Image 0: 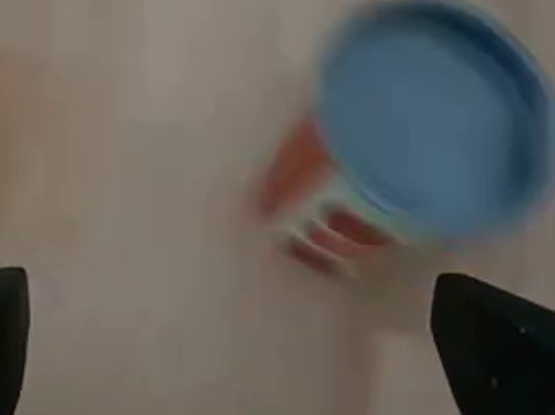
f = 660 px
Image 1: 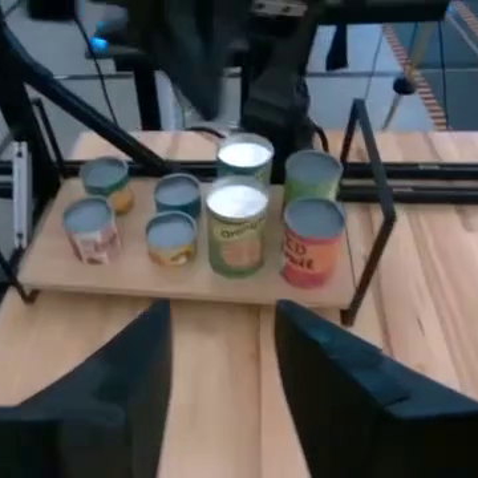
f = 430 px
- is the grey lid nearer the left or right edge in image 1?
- Right
